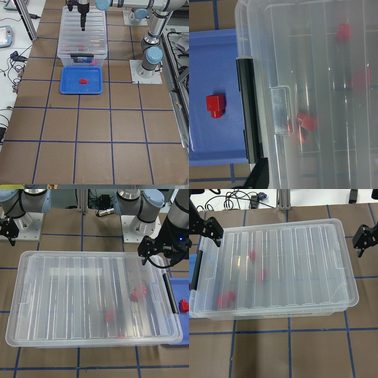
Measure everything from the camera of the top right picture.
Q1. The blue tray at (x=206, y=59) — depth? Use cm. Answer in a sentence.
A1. The depth is 46.0cm.

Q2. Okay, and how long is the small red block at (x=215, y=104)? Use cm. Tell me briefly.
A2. 6.0cm.

